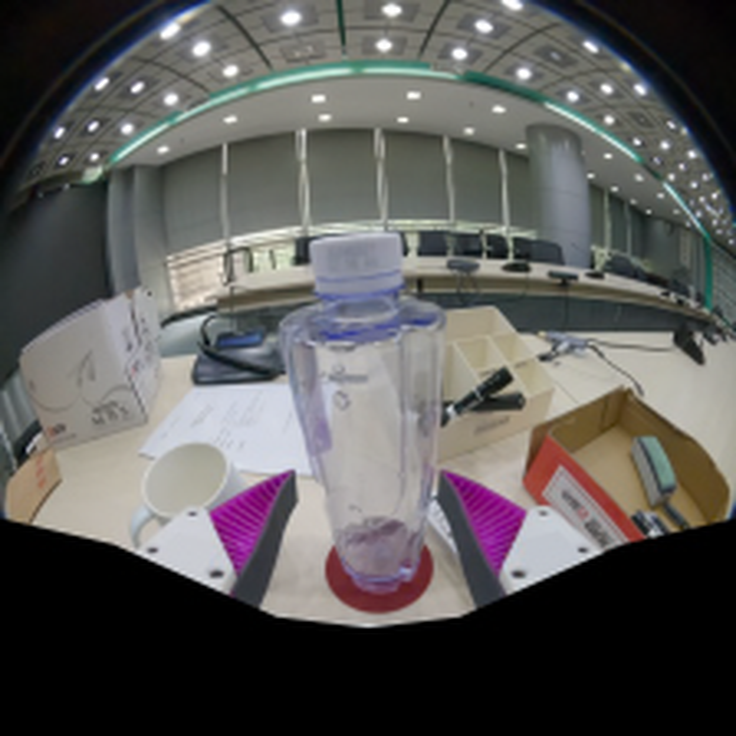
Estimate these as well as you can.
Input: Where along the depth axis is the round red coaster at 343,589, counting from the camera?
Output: 0.18m
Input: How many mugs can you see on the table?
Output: Just one
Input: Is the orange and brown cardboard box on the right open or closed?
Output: It is open at the top.
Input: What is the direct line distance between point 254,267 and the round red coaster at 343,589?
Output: 5.11m
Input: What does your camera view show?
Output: A clear plastic bottle stands on a red coaster between the gripper's fingers, on a table with a mug, papers and boxes in a large meeting room.
